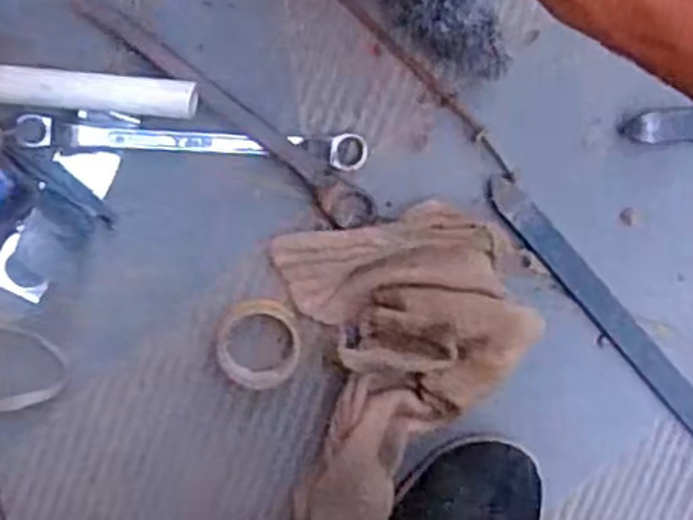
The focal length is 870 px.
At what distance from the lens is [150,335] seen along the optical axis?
1.699 ft

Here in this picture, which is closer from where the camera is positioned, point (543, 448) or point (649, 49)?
point (649, 49)

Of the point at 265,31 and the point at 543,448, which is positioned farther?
the point at 543,448

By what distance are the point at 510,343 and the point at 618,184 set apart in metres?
0.128

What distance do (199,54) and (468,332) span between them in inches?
8.70

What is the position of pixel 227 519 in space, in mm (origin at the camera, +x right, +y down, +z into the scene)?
(-74, 162, 538)

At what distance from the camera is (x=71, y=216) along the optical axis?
493mm

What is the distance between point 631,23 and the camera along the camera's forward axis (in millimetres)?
281

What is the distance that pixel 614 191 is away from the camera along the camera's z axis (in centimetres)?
54.7

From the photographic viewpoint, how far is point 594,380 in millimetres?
561

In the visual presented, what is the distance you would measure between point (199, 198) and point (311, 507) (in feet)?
0.655

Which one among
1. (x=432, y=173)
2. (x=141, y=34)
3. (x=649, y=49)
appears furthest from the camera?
(x=432, y=173)

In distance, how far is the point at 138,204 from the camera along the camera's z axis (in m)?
0.504

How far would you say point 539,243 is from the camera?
537 mm

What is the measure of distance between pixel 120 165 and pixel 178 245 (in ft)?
0.188

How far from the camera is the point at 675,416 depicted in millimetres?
571

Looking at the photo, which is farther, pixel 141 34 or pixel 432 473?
pixel 432 473

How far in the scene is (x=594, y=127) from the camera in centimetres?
53.6

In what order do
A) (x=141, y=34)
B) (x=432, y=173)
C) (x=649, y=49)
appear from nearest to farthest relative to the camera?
(x=649, y=49)
(x=141, y=34)
(x=432, y=173)

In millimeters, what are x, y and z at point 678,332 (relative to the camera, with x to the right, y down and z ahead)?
(215, 47, 565)

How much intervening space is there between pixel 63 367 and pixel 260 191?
0.510 feet

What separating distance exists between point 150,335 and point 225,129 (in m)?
0.133

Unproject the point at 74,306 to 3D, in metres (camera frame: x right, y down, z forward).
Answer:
(-0.159, 0.027, 0.502)
